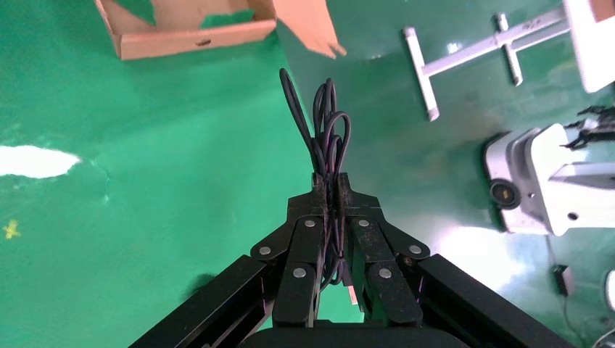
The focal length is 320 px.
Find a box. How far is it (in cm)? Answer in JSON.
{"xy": [143, 40], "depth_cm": 30.6}
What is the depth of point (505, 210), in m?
0.64
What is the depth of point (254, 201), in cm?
40.4
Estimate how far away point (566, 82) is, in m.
0.89
